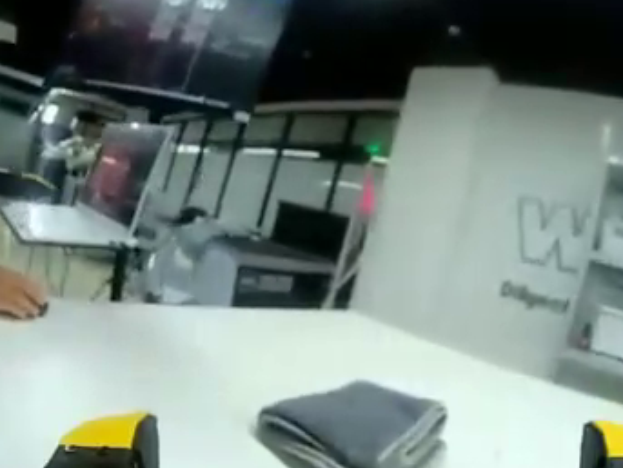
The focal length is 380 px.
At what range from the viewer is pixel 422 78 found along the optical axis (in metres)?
3.018

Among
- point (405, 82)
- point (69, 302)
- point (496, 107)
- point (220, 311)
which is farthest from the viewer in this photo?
point (405, 82)

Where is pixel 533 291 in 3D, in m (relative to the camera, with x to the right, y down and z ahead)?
(1.543, 0.398, 2.354)

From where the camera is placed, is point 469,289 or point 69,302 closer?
point 69,302

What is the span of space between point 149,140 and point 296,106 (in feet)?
13.923

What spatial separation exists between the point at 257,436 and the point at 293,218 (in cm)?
368.8

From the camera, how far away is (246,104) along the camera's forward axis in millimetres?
736

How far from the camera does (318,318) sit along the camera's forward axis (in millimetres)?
1082

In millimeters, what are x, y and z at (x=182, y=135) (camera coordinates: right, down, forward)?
(-2112, -1595, 5854)

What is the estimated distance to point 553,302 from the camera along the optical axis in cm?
224.8

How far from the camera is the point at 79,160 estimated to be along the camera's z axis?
3844 millimetres

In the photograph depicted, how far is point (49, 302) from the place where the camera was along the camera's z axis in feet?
1.955

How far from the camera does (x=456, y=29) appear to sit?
234.3cm

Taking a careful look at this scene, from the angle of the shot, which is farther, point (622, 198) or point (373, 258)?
point (373, 258)

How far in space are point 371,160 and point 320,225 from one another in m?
0.916

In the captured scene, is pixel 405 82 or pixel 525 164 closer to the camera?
pixel 525 164

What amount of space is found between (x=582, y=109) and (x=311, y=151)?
303.8 cm

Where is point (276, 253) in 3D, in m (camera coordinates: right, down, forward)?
(-0.253, 0.139, 2.809)

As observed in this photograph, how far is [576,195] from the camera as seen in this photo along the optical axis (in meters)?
2.247

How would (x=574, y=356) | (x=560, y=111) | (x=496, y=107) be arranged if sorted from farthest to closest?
1. (x=496, y=107)
2. (x=560, y=111)
3. (x=574, y=356)

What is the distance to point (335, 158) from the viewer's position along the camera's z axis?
4.303 meters

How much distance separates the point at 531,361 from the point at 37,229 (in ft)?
9.159

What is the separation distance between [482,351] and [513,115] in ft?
6.070
